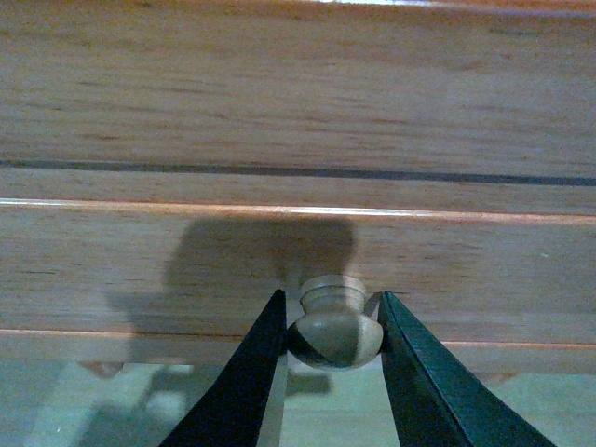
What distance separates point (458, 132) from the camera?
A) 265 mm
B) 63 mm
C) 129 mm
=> B) 63 mm
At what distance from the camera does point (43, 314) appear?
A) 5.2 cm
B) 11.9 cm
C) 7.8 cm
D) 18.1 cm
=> B) 11.9 cm
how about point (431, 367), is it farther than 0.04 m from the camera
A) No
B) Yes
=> B) Yes
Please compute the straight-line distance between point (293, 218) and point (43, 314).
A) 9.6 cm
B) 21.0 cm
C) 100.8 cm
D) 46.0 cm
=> A) 9.6 cm
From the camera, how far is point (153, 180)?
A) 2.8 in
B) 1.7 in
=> A) 2.8 in
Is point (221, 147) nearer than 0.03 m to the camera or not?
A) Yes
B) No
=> B) No
